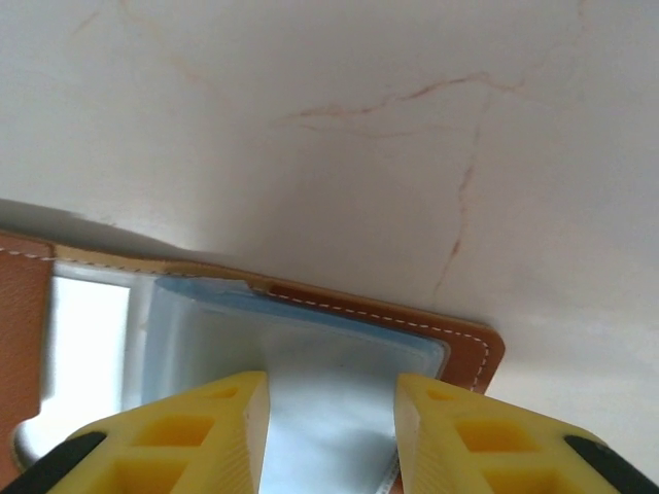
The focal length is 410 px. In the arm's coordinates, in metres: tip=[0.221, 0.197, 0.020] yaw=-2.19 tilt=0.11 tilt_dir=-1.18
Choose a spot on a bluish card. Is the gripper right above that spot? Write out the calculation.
Bluish card: pixel (309, 345)
Spot straight below the gripper: (333, 391)
Offset right in the image ≈ -0.005 m
Offset up in the image ≈ 0.012 m
Image right, in the arm's axes = (cos(yaw), sin(yaw)) = (cos(-2.19), sin(-2.19)) = (-0.580, -0.814)
Image up, in the arm's axes = (-sin(yaw), cos(yaw)) = (0.814, -0.580)
Move = offset right * image right + offset up * image up = -0.005 * (-0.580, -0.814) + 0.012 * (0.814, -0.580) = (0.013, -0.003) m
New position = tip + move = (0.221, 0.197) + (0.013, -0.003) = (0.234, 0.194) m
Distance to move = sqrt(0.013^2 + (-0.003)^2) = 0.013 m
Lined up (within 0.02 m)? 0.013 < 0.02, so yes
